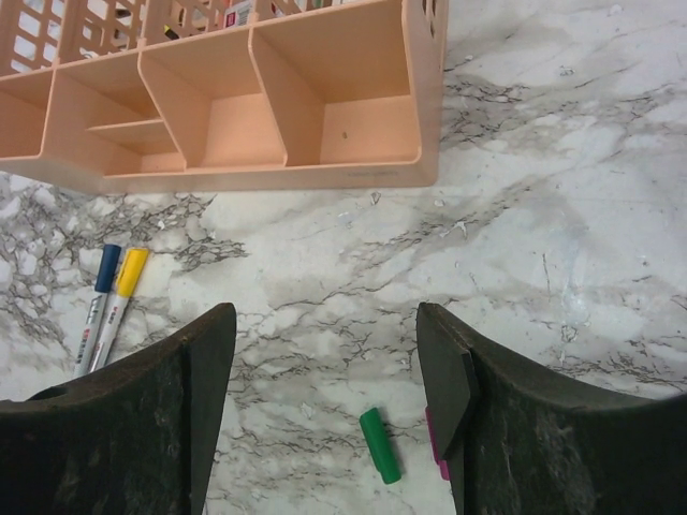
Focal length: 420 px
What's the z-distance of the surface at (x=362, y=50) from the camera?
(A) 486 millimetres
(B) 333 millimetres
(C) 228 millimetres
(C) 228 millimetres

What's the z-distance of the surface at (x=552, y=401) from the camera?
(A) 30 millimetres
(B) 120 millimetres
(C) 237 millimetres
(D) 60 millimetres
(D) 60 millimetres

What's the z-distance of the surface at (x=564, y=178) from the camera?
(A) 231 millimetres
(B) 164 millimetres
(A) 231 millimetres

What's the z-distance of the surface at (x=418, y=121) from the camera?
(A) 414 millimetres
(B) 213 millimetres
(B) 213 millimetres

